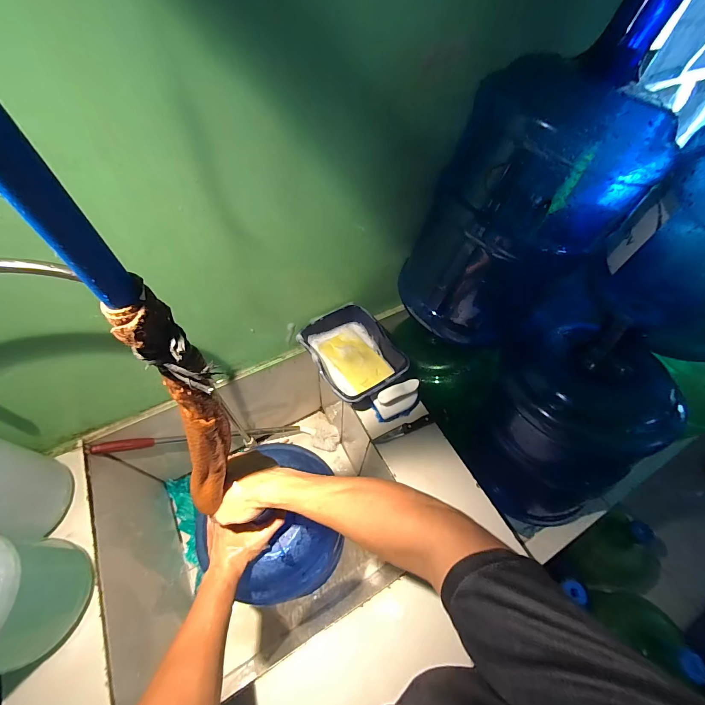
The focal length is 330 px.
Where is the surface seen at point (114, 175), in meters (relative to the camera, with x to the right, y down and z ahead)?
(-0.247, -0.184, 0.338)

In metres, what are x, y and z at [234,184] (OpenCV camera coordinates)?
(-0.152, -0.217, 0.420)

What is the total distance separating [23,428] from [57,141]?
494 mm

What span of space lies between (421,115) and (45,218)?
0.474 metres

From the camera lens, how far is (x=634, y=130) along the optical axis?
39.7cm

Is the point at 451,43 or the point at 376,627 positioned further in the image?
the point at 376,627

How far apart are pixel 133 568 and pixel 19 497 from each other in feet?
1.430

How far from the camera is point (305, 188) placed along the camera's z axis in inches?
19.10

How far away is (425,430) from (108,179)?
2.010 ft

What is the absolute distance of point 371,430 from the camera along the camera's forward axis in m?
0.659

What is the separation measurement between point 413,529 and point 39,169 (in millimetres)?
363

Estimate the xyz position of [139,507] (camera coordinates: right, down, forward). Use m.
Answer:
(-0.522, 0.380, 0.798)

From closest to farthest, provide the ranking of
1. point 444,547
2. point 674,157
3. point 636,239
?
point 444,547
point 674,157
point 636,239

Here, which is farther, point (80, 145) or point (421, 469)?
point (421, 469)

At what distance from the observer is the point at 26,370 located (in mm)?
521

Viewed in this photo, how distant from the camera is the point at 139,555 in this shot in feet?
2.626

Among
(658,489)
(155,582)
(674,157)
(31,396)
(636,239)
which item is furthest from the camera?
(658,489)

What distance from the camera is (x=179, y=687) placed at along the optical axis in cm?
31.2

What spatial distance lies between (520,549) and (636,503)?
1.199 meters

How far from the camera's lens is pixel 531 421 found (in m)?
0.513

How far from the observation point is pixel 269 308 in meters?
0.616

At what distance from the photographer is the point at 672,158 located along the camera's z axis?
1.337 ft

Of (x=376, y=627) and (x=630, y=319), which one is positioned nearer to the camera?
(x=630, y=319)
